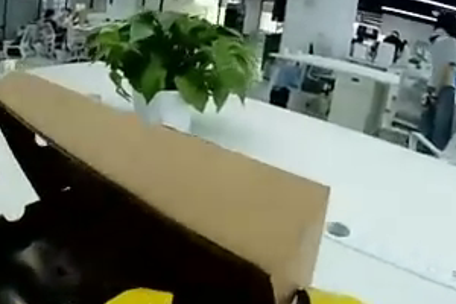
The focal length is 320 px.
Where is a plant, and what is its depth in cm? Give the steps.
Location: (166, 50)
Opposite edges: (166, 91), (179, 14)
Size in the image = √((179 − 166)² + (91 − 14)²) = 78 px
Actual size ≈ 16.3 cm
Distance = focal length × actual size ÷ size in the image = 320 × 16.3 ÷ 78 = 66.9 cm
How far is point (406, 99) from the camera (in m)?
2.849
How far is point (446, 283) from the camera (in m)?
0.366
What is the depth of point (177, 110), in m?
0.709
